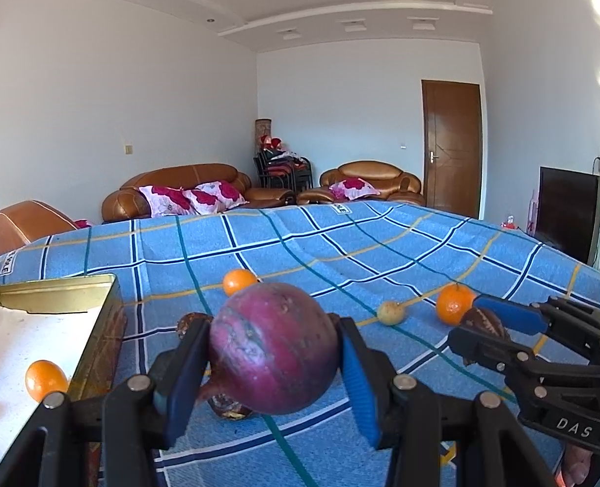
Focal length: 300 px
The camera is separated from point (353, 26) by 3.28 m.
Relative to the camera, point (447, 45) sits at a depth of 3.30 m.
Point (274, 401) is at a depth of 0.09 m.
Measured from the camera, point (256, 102) is 4.40 m away.
